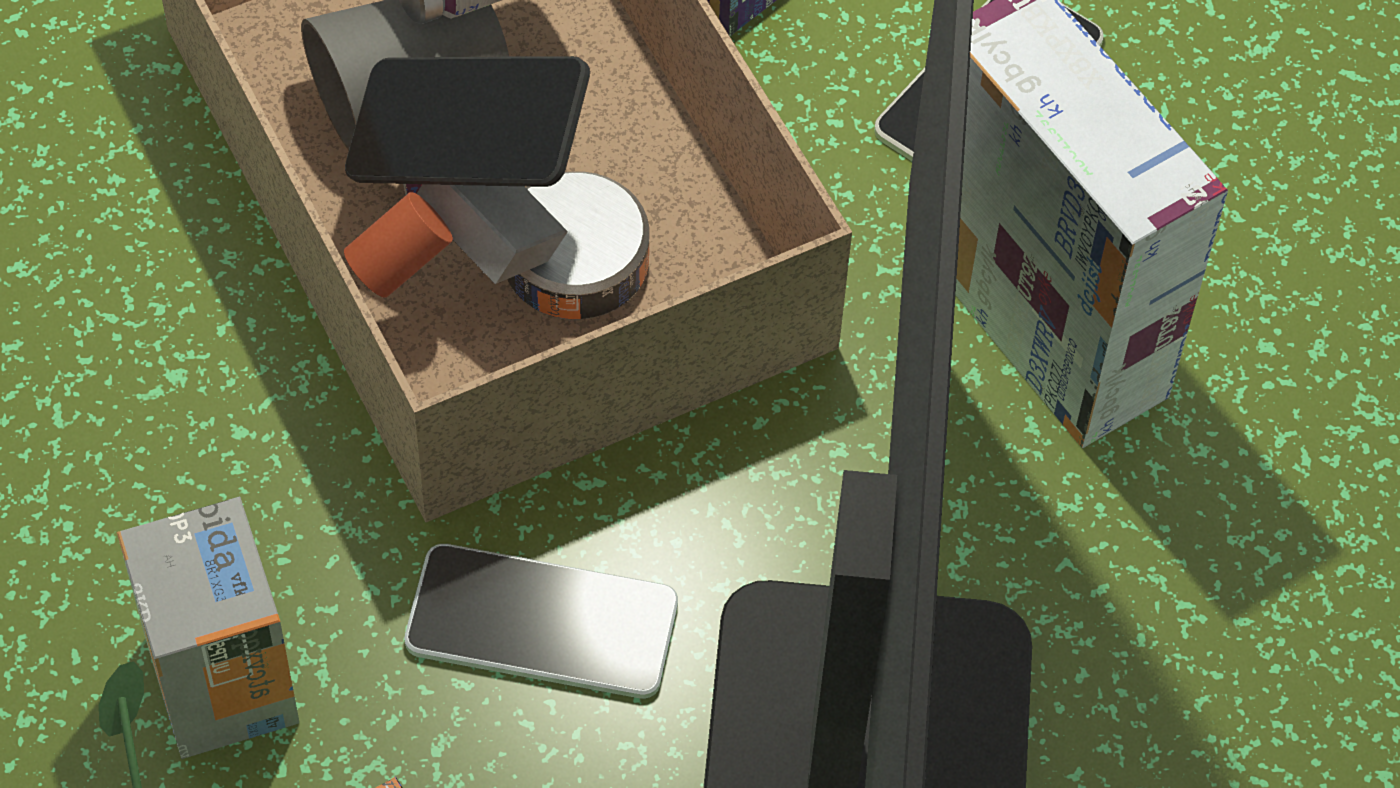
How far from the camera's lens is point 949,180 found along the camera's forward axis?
1.336 m

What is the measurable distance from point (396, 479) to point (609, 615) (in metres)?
0.149

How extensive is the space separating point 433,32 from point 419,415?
0.281m

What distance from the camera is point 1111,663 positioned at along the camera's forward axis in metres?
1.777

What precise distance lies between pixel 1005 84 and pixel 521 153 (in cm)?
26.6

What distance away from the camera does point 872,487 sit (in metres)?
1.509

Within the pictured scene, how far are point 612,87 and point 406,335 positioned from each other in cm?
21.2

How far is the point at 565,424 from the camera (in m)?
1.797

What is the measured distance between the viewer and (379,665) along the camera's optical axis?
5.794 ft

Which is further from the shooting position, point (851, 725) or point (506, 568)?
point (506, 568)

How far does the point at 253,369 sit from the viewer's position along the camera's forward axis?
1.860 metres

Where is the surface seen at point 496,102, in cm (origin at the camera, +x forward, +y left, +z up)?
(179.8, 11.2, 16.1)

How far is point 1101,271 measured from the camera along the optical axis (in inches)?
67.46

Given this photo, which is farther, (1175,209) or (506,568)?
(506,568)

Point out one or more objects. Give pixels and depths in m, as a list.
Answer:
- can (588, 249): 1.862 m
- block (497, 226): 1.810 m

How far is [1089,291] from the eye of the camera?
1.738 meters

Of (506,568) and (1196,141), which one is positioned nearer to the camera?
(506,568)

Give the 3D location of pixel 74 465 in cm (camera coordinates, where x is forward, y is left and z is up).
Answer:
(182.5, 35.0, -4.0)
